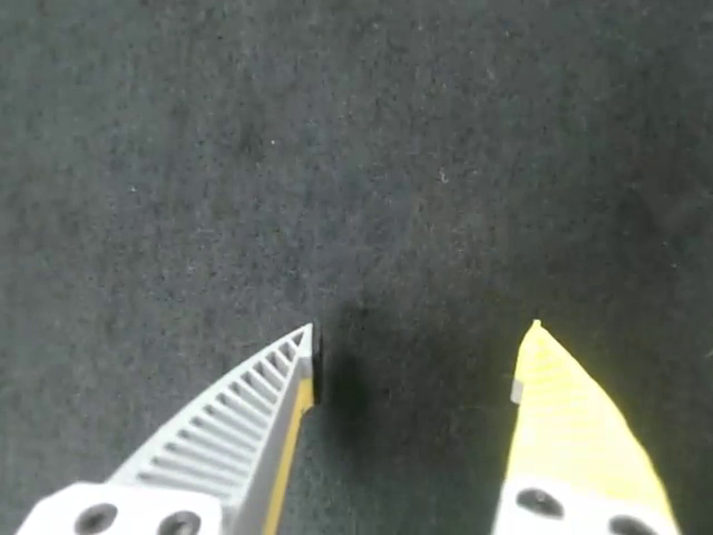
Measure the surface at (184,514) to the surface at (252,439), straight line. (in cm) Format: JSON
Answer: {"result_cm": 1.9}
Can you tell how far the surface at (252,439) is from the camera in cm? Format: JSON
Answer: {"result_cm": 8.7}
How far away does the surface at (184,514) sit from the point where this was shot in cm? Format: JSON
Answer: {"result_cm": 6.9}
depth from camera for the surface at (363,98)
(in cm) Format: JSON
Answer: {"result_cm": 13.7}
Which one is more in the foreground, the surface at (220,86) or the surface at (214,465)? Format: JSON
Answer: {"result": "surface at (214,465)"}
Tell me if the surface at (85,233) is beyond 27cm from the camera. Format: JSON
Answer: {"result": false}
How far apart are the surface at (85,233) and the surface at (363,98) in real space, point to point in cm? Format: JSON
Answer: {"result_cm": 8.3}
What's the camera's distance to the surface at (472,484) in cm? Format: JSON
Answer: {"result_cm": 12.9}
